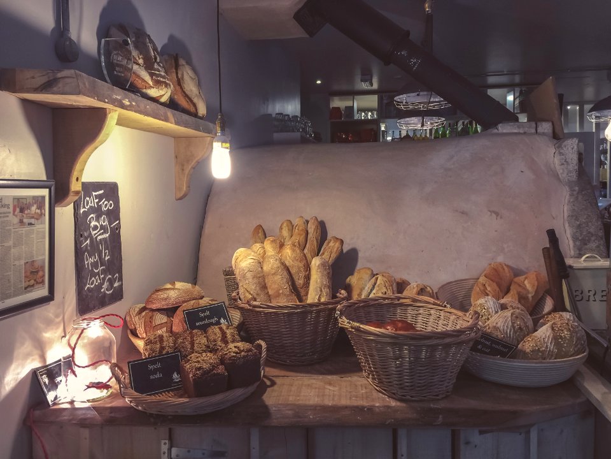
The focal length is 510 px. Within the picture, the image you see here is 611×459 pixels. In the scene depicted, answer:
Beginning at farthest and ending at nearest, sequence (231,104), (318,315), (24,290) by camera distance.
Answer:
(231,104) > (318,315) > (24,290)

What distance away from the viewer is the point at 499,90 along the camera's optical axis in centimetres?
750

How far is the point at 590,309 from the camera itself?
197 cm

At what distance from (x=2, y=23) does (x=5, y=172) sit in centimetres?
36

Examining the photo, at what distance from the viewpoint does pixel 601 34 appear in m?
4.98

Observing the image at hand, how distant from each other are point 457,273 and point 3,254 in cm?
181

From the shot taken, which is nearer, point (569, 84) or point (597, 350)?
point (597, 350)

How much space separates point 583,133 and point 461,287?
308 inches

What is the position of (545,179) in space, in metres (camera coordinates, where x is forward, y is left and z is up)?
(2.45, -1.16, 0.24)

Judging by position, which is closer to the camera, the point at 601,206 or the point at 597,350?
the point at 597,350

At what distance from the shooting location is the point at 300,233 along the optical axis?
7.75 ft

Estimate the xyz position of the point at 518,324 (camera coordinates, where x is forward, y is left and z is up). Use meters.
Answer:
(1.61, -0.68, -0.30)

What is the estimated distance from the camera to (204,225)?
261 cm

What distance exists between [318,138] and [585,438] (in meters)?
4.61

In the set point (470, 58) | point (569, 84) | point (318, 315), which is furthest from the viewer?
point (569, 84)

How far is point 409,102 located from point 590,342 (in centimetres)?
269

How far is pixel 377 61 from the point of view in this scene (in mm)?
5730

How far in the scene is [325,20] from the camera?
3.26 m

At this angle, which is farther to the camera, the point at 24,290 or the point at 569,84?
the point at 569,84

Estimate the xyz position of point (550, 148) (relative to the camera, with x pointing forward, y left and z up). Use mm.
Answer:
(2502, -1213, 398)

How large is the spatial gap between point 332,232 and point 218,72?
3.68ft

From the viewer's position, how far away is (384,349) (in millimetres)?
1381

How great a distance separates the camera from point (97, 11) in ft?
5.33
